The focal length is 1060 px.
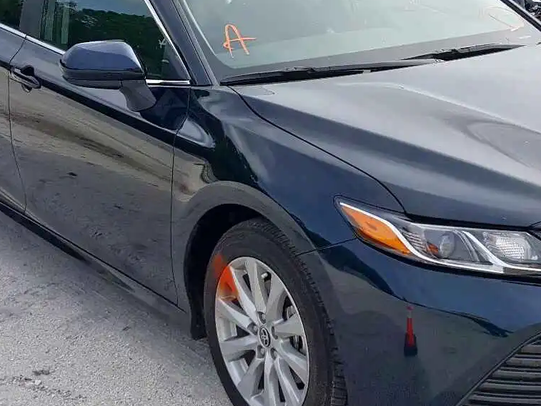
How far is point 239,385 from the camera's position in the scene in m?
3.47

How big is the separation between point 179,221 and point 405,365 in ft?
3.38

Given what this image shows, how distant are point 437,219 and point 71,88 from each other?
181 centimetres

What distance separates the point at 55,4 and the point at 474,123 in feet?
6.52

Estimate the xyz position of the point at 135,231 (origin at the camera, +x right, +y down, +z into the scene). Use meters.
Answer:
(-0.47, 0.10, 3.83)

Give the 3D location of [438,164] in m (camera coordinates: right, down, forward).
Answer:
(0.47, -0.11, 2.96)

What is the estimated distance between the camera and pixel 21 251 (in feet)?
17.2

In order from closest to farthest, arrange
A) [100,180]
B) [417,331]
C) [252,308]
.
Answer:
[417,331] → [252,308] → [100,180]

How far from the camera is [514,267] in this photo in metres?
2.73

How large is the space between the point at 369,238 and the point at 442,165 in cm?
31

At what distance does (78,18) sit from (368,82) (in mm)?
1318

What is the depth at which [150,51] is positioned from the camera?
3.78 metres

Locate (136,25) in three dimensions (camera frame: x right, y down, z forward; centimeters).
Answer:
(-48, -64, 387)

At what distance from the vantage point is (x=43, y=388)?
12.8 feet

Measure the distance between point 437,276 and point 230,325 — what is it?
3.01ft

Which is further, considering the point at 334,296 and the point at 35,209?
the point at 35,209

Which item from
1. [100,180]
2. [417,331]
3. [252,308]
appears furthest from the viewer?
[100,180]

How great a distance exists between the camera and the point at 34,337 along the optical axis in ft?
14.1

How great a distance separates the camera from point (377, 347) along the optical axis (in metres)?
2.88

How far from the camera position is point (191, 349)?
4.11m

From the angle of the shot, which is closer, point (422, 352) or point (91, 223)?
point (422, 352)

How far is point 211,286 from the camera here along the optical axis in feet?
11.4
